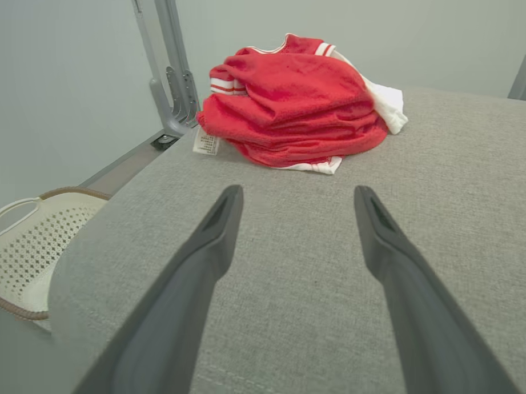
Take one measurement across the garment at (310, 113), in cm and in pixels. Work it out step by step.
Physical span: about 19.4 cm
Opposite edges: (225, 61), (367, 149)
Apparent span = sqrt((367 - 225)^2 + (149 - 61)^2) = 167 px
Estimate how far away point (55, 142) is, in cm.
63.9
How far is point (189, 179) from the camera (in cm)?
28.6
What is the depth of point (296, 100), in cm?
27.3
